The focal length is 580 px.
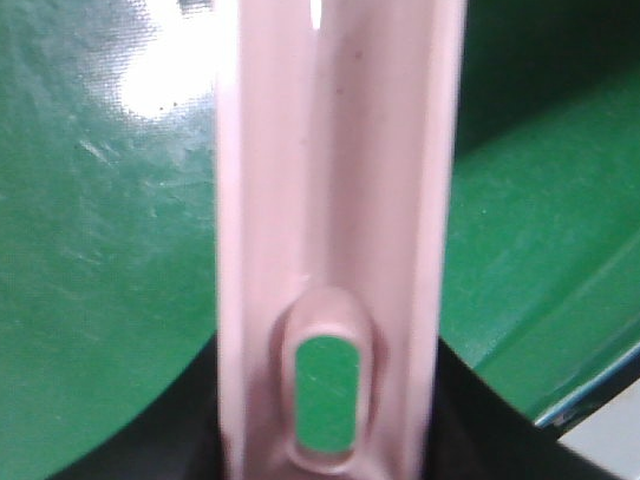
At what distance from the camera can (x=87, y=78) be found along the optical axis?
0.537 feet

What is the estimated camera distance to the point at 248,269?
9.7cm

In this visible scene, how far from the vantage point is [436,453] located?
0.074 metres

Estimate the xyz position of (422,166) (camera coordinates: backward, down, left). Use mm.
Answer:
(-99, -13, -17)

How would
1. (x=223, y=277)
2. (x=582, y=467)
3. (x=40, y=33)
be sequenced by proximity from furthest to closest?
(x=40, y=33) > (x=223, y=277) > (x=582, y=467)

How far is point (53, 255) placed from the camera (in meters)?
0.203

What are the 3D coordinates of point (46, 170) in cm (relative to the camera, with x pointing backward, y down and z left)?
(-18.3, -2.2, 8.5)

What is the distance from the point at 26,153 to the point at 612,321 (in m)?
0.202

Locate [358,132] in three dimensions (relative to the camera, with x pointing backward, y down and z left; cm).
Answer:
(-11.0, -2.1, -0.7)

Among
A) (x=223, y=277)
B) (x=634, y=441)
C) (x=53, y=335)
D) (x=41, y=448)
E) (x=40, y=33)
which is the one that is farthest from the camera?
(x=41, y=448)

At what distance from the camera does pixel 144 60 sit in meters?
0.160

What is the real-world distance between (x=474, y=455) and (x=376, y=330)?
0.036 metres

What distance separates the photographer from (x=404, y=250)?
9.9 centimetres

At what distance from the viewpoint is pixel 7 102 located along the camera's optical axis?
17.0 centimetres

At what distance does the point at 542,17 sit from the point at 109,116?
0.123 meters

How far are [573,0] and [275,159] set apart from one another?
0.306 ft

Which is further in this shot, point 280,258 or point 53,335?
point 53,335

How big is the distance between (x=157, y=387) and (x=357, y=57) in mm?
177

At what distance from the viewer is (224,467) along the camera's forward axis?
69 mm

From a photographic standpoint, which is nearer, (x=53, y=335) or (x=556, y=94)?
(x=556, y=94)

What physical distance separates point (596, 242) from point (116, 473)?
6.53 inches

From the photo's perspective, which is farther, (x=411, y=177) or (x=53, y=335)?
(x=53, y=335)

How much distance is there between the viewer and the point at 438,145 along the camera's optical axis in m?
0.095
